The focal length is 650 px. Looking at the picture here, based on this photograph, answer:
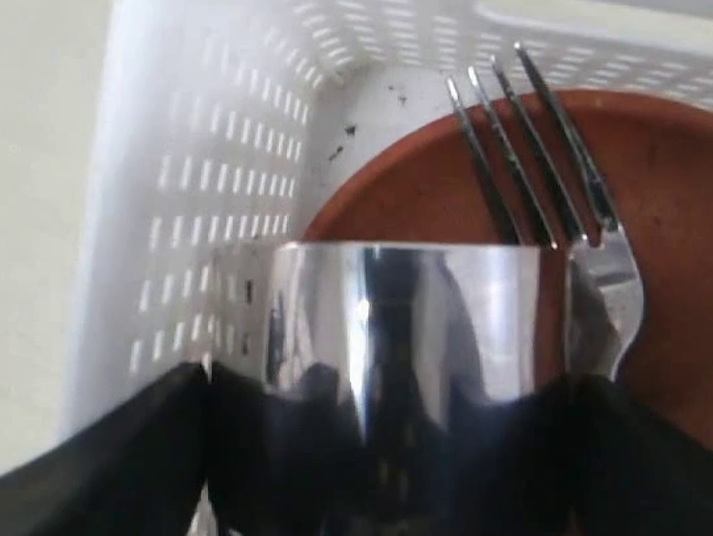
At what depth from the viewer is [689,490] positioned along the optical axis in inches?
3.10

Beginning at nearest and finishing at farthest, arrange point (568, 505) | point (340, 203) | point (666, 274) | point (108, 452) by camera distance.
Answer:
1. point (108, 452)
2. point (568, 505)
3. point (666, 274)
4. point (340, 203)

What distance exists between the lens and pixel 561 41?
13.2 centimetres

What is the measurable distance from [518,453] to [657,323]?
0.190ft

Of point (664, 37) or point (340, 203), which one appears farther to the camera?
point (340, 203)

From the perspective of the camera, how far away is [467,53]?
14.5 centimetres

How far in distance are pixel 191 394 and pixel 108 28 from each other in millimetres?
118

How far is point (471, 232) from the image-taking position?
0.150m

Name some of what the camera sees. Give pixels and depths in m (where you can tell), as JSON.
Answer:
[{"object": "white basket", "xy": [219, 162]}, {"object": "steel cup", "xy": [403, 304], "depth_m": 0.089}, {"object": "brown plate", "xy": [705, 227], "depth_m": 0.128}, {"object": "steel fork", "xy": [608, 269]}]

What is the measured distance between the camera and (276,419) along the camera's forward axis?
0.315 feet

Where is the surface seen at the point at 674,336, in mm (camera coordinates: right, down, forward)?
(66, 14, 134)

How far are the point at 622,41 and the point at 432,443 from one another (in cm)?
8.7

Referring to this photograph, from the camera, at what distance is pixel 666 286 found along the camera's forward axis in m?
0.133

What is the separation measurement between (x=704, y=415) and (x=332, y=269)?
90mm

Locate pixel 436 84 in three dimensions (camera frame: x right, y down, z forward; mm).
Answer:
(20, -47, 165)

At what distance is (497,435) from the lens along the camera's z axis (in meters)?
0.093

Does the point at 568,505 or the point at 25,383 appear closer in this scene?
the point at 568,505

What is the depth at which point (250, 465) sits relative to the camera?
0.330ft
